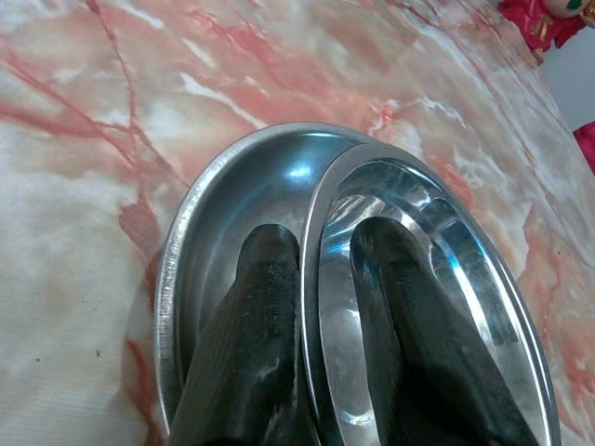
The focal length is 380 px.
<question>What's the straight distance from the surface at x=523, y=377 over to the shiny round steel bowl near x=470, y=289?</question>
<answer>1.7 in</answer>
<question>Between the surface at x=264, y=13 and the surface at x=292, y=20, what's the distance?</question>
<answer>1.0 in</answer>
<question>Could you tell me how far apart the surface at x=300, y=349 and the surface at x=277, y=110 really are?</question>
<answer>6.8 in</answer>
<question>From where the camera sits, does the surface at x=141, y=98 lie nearer than the surface at x=292, y=20?</question>
<answer>Yes</answer>
<question>What distance separates the shiny round steel bowl near x=470, y=289 from the camera?</question>
<answer>7.3 in</answer>
<question>Which of these is closer to the viewer: the surface at x=264, y=13 or the surface at x=123, y=45?</question>
<answer>The surface at x=123, y=45</answer>
<question>Is the surface at x=523, y=377 nearer to the camera than the surface at x=300, y=349, or the other way round?</question>
<answer>The surface at x=300, y=349</answer>
<question>i need the depth for the surface at x=277, y=110</question>
<answer>8.7 in</answer>
